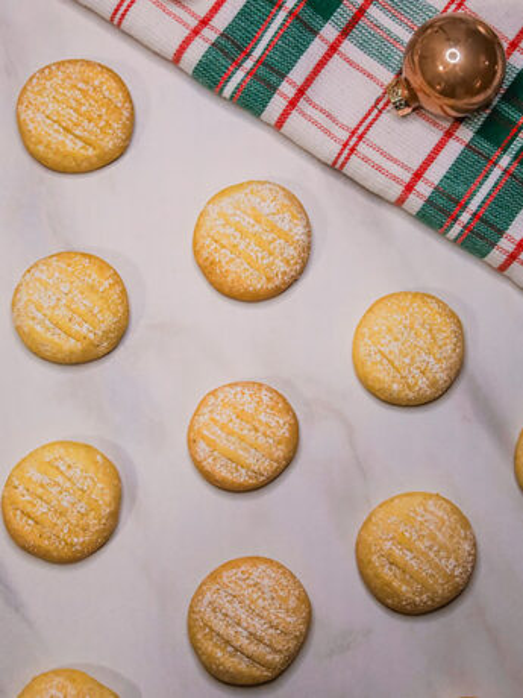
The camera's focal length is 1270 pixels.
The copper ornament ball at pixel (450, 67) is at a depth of eighteen inches.
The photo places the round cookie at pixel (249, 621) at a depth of twenty inches.
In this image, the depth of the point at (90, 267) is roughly twenty inches.
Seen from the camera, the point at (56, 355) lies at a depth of twenty inches.
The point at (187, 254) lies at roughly twenty inches from the camera.
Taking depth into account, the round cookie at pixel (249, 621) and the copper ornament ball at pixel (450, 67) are nine inches apart.
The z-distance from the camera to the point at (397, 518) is twenty inches.
